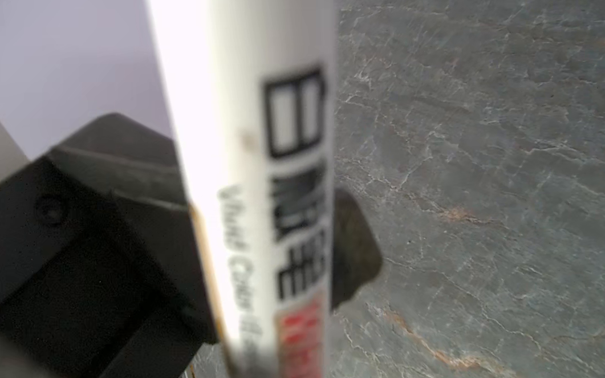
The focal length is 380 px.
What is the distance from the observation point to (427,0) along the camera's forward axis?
0.46 m

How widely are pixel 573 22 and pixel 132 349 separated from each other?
405 mm

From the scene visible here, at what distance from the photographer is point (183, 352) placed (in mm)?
113

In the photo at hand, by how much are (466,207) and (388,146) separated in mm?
107

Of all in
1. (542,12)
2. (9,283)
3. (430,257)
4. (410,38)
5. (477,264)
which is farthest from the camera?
(410,38)

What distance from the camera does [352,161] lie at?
0.43 metres

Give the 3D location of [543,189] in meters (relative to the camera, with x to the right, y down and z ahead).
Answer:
(0.186, 0.001, 0.307)

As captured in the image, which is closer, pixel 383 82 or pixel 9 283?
pixel 9 283

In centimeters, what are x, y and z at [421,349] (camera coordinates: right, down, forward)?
(9.7, 12.4, 31.3)

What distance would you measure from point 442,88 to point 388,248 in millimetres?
162

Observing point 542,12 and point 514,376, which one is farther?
point 542,12

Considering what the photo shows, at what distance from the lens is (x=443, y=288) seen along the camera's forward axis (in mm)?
321

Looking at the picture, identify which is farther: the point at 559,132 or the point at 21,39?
the point at 21,39

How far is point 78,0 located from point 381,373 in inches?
22.12

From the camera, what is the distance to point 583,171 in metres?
0.29

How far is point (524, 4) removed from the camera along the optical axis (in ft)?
1.24

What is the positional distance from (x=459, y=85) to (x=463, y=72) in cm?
1.5

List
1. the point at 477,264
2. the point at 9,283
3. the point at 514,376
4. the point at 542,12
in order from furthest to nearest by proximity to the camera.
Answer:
the point at 542,12 → the point at 477,264 → the point at 514,376 → the point at 9,283

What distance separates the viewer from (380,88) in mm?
450

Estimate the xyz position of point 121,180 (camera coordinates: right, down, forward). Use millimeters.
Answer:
(-40, -2, 83)

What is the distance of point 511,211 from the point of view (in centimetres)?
31.4

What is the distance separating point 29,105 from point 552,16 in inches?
25.42

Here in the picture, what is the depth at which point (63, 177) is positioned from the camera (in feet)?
0.31
